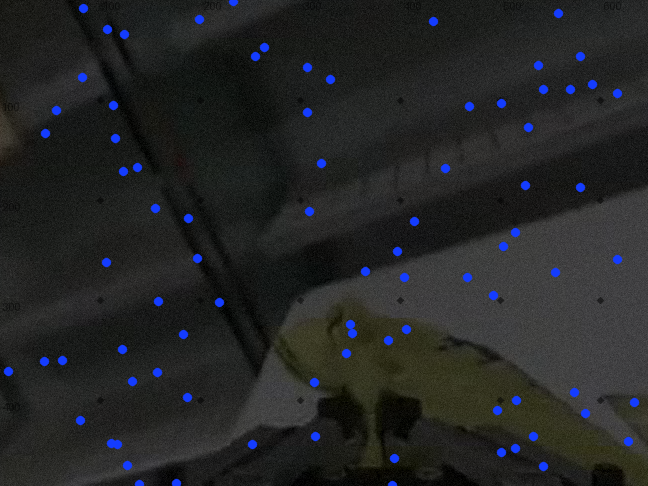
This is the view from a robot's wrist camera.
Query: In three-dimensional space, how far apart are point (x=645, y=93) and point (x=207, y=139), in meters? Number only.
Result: 0.69
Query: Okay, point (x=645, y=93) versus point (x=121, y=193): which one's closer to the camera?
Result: point (x=645, y=93)
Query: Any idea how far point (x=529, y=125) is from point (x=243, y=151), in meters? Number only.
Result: 0.52
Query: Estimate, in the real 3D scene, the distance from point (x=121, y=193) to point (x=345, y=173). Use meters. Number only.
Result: 0.54
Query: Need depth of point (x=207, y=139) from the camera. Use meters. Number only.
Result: 1.11
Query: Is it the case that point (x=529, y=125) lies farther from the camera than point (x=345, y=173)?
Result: Nope.
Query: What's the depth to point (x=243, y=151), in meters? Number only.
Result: 1.26
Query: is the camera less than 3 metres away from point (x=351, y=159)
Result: Yep.
